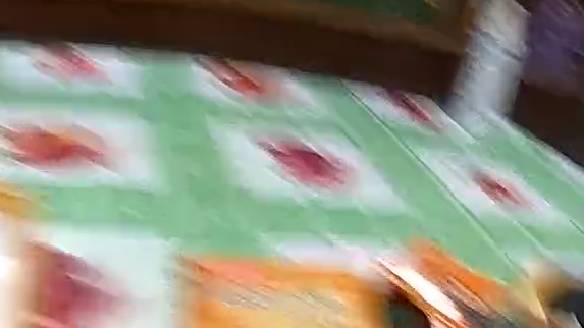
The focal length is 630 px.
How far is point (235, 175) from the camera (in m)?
0.482
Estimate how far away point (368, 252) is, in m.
0.421
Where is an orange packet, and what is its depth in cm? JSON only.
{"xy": [255, 315], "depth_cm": 29.9}
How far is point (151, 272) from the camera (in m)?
0.352
